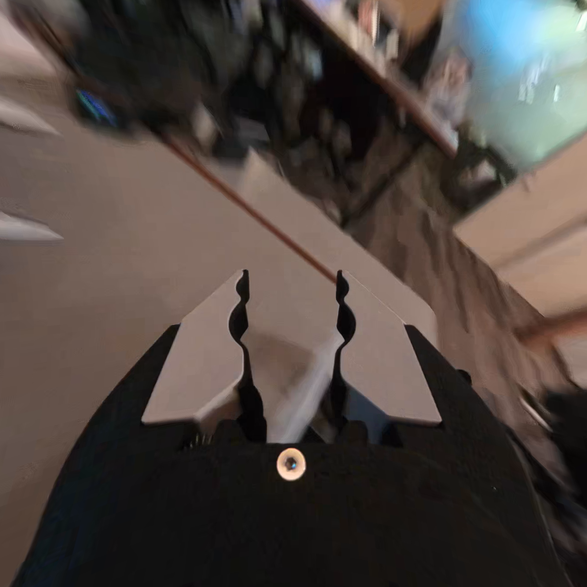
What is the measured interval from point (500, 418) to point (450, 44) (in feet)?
11.561

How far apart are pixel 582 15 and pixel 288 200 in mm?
3740

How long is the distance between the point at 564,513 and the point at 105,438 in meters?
2.159

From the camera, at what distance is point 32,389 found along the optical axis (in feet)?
0.679

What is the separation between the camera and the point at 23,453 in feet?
0.616

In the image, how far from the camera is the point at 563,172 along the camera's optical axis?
280.4cm

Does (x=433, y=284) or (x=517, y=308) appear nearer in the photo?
(x=433, y=284)

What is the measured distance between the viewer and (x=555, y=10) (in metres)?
2.181

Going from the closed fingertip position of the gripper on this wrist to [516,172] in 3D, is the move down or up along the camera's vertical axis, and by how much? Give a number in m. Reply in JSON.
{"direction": "up", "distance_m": 1.451}

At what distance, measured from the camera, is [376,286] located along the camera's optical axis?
56.0 centimetres

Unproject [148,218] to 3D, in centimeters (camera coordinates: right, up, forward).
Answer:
(-20.2, 10.5, 34.4)

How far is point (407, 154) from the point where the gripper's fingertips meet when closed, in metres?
1.880

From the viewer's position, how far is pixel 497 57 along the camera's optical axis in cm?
246.3

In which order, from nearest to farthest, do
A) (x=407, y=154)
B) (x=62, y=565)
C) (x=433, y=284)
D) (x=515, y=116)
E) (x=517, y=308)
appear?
(x=62, y=565) → (x=407, y=154) → (x=433, y=284) → (x=515, y=116) → (x=517, y=308)

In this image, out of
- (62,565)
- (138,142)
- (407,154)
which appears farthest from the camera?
(407,154)

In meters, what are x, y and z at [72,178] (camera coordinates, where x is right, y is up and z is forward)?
(-0.282, 0.147, 0.315)

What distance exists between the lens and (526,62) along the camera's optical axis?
241.9 centimetres

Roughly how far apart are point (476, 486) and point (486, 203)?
166.22 inches

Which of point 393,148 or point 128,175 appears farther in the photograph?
point 393,148

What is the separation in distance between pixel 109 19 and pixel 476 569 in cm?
76.9

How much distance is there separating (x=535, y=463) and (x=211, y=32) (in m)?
3.921

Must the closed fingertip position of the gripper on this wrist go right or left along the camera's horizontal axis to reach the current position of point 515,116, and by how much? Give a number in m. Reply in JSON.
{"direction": "right", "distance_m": 2.414}

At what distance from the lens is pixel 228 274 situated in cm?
36.8

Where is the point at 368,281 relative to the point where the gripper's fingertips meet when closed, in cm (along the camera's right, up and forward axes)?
(16.9, 1.4, 40.0)

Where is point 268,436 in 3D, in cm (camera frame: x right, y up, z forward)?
(-2.9, -16.4, 28.3)

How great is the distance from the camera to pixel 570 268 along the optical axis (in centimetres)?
334.3

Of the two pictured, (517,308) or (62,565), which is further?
(517,308)
